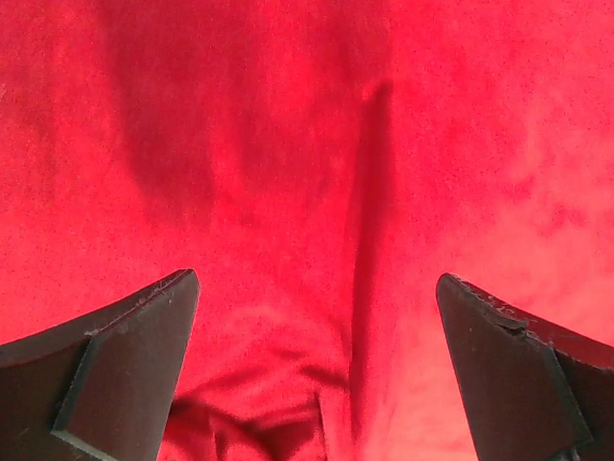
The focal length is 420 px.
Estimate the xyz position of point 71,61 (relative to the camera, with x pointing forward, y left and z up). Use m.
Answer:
(0.135, 0.075, 0.054)

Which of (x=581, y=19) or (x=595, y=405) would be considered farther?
(x=581, y=19)

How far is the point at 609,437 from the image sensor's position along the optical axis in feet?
0.204

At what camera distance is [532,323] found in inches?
3.82

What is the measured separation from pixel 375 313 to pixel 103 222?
0.440 feet

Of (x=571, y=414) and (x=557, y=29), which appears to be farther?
(x=557, y=29)

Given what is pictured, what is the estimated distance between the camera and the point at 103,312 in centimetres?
10.3

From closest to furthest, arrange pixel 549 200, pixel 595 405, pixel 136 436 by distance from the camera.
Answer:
pixel 595 405, pixel 136 436, pixel 549 200

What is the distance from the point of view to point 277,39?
14.1cm

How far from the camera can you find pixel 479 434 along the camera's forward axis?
112 millimetres

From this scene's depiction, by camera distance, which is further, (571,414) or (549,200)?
(549,200)

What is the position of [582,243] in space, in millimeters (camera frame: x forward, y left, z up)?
(217, -147, -7)

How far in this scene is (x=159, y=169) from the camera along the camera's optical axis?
6.24 inches

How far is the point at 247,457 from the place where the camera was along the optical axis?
24.8cm

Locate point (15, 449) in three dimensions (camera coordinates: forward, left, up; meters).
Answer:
(0.065, 0.044, -0.033)

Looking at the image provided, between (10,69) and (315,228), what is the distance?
119 millimetres

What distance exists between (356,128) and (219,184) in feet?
0.189

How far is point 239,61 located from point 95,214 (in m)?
0.080

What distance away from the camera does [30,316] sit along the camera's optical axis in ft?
0.602

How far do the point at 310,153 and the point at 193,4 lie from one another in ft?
0.210

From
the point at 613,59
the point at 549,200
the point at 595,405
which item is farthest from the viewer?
the point at 549,200

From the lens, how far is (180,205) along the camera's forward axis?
6.58 inches

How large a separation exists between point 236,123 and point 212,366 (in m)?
0.128
